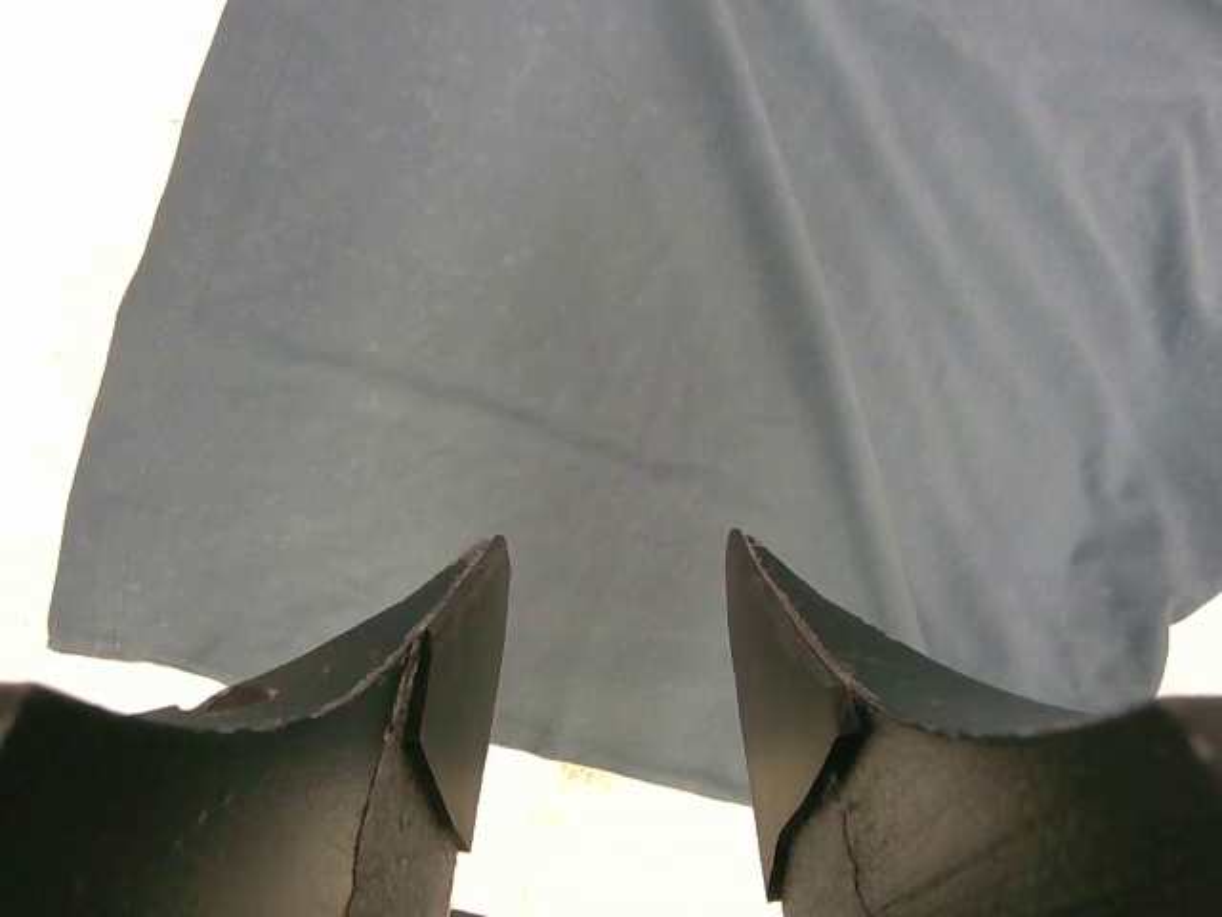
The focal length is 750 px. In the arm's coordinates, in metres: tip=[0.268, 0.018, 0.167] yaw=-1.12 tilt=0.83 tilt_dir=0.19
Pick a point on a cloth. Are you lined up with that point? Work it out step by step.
Cloth: pixel (608, 285)
Spot straight below the gripper: (511, 476)
Gap right in the image ~ 0.039 m
Gap up in the image ~ 0.077 m
Image right, in the arm's axes = (cos(yaw), sin(yaw)) = (cos(-1.12), sin(-1.12)) = (0.436, -0.900)
Image up, in the arm's axes = (-sin(yaw), cos(yaw)) = (0.900, 0.436)
Move = gap right * image right + gap up * image up = 0.039 * (0.436, -0.900) + 0.077 * (0.900, 0.436) = (0.086, -0.002) m
New position = tip + move = (0.268, 0.018) + (0.086, -0.002) = (0.354, 0.016) m
Length of the move = sqrt(0.086**2 + (-0.002)**2) = 0.086 m
Lined up (within 0.02 m)? 0.086 >= 0.02, so no
